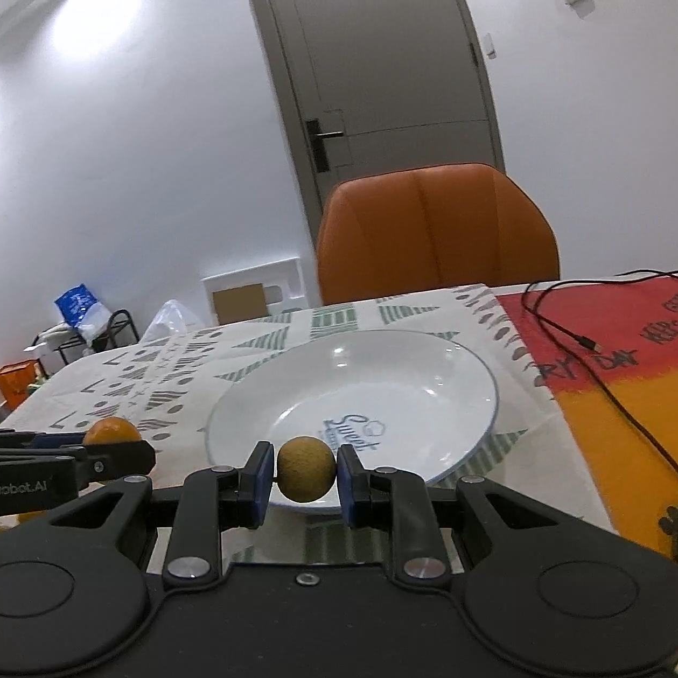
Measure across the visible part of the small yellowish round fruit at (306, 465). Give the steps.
True span ≈ 2.2 cm
Edges: (306, 436), (306, 502)
Span in pixels = 502 - 436 = 66 px
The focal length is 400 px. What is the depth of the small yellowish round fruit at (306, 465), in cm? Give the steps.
Distance = focal length * true span / span in pixels = 400 * 2.2 / 66 = 13.3 cm
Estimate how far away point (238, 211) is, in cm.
165.1
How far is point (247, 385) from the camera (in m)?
0.33
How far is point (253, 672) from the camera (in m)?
0.04
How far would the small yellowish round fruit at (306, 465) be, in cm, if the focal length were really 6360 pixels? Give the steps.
Distance = focal length * true span / span in pixels = 6360 * 2.2 / 66 = 212.0 cm
